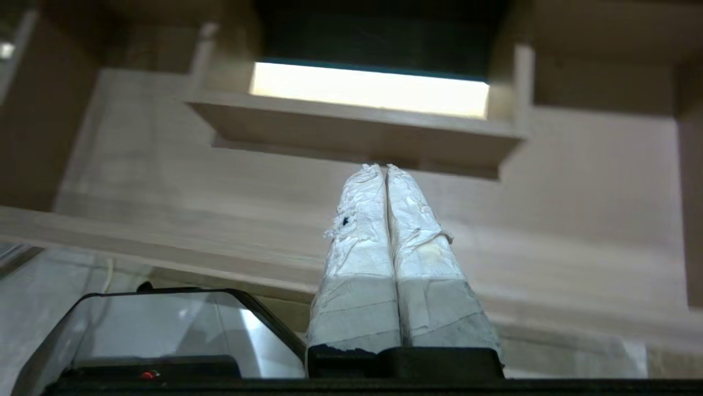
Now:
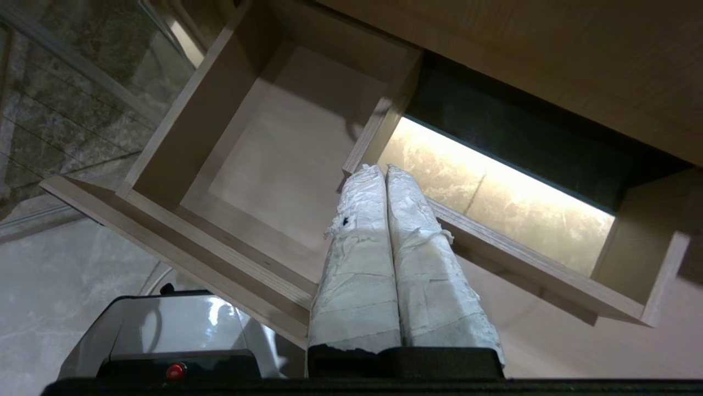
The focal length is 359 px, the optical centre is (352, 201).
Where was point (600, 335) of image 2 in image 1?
[507, 191]
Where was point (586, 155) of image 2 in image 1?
[447, 36]
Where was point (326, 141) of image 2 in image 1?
[186, 103]
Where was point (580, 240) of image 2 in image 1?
[464, 112]
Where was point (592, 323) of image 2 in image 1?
[496, 178]
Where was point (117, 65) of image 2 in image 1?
out of view
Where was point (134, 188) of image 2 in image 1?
out of view
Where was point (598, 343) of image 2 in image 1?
[510, 198]
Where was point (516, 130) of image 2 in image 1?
[375, 36]
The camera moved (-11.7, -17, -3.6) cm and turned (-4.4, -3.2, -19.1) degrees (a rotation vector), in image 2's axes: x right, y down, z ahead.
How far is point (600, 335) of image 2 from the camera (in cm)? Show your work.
Match in image 1: (507, 191)
Lens distortion: small
Corrected for the turn = (507, 191) rotated by (4.4, 3.2, 19.1) degrees = (530, 219)
Disparity in y = 219 − 335 = -116 px
Pixels from centre = 219 − 201 = 18 px
Depth = (focal length × move down − pixels from centre × move ahead) ÷ disparity = (359 × (-17) − 18 × (-3.6)) ÷ (-116) = (-6103 − (-64.8)) ÷ (-116) = -6038.2 ÷ (-116) = 52.1 cm
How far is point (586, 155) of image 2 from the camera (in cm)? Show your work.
Match in image 1: (447, 36)
Lens distortion: small
Corrected for the turn = (447, 36) rotated by (4.4, 3.2, 19.1) degrees = (529, 45)
Disparity in y = 45 − 155 = -110 px
Pixels from centre = 45 − 201 = -156 px
Depth = (focal length × move down − pixels from centre × move ahead) ÷ disparity = (359 × (-17) − (-156) × (-3.6)) ÷ (-110) = (-6103 − 561.6) ÷ (-110) = -6664.6 ÷ (-110) = 60.6 cm
